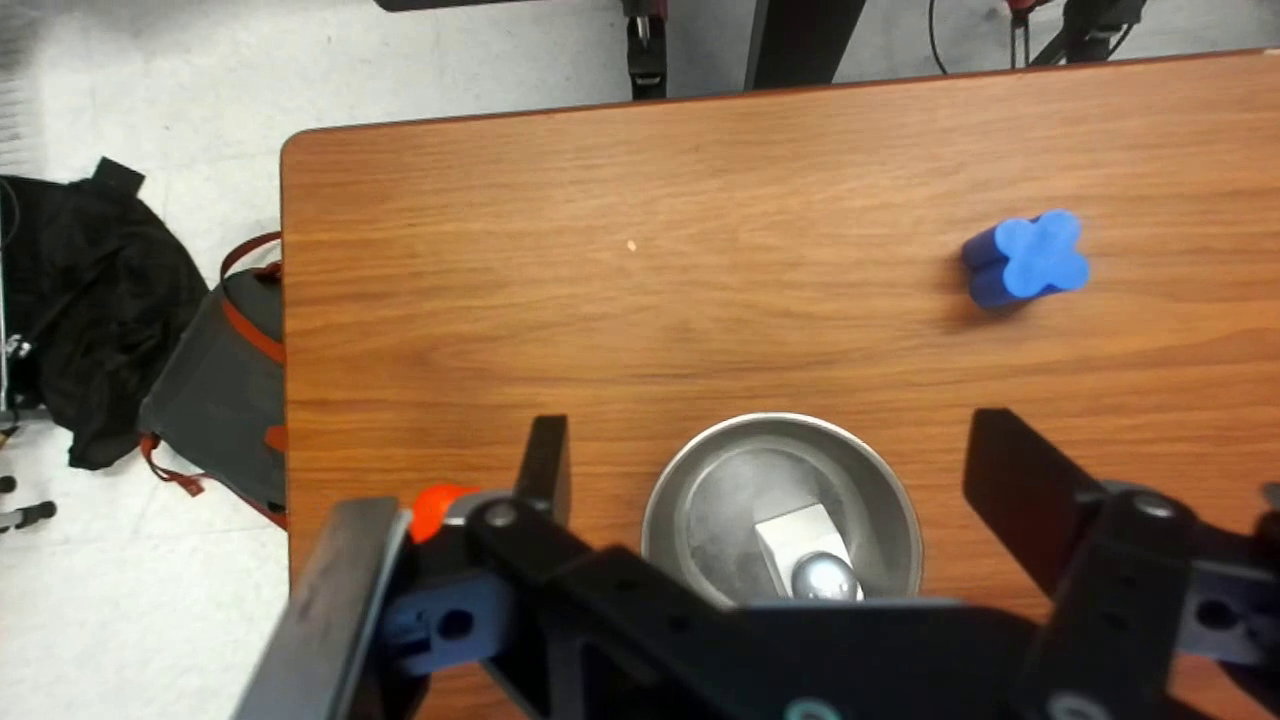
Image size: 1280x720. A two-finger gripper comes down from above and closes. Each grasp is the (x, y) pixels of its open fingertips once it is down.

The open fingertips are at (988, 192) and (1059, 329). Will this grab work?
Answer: Yes

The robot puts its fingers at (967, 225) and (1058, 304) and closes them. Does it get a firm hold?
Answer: Yes

